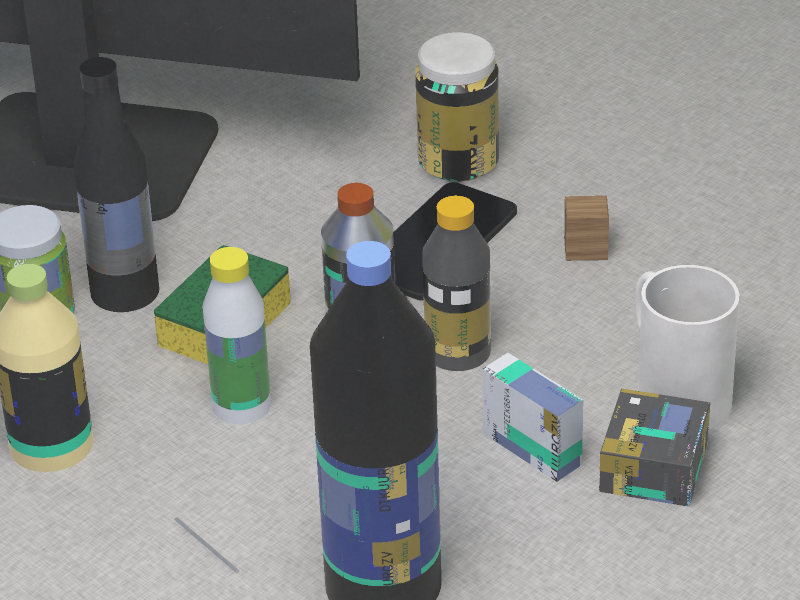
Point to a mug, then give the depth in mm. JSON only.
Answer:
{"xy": [688, 335], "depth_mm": 1989}

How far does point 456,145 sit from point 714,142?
252mm

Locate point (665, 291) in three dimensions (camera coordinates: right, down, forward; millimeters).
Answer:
(213, -7, 2050)

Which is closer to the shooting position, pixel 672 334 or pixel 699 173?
pixel 672 334

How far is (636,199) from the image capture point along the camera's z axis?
90.75 inches

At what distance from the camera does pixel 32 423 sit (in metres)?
2.005

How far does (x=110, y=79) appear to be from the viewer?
6.800ft

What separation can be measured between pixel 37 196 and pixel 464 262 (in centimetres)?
46.8

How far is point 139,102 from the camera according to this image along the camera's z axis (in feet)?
8.051

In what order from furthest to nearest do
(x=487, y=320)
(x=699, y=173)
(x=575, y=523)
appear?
(x=699, y=173) → (x=487, y=320) → (x=575, y=523)

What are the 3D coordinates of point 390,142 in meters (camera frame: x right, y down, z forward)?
(-0.009, -0.148, 2.388)

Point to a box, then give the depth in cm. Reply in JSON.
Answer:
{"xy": [532, 416], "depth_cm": 199.2}

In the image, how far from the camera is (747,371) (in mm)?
2109

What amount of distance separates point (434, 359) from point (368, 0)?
2.894ft

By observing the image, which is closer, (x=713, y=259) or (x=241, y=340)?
(x=241, y=340)

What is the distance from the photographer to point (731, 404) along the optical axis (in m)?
2.068

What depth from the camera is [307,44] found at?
7.336ft

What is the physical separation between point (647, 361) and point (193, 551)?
0.390 m

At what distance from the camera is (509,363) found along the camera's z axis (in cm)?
201.8
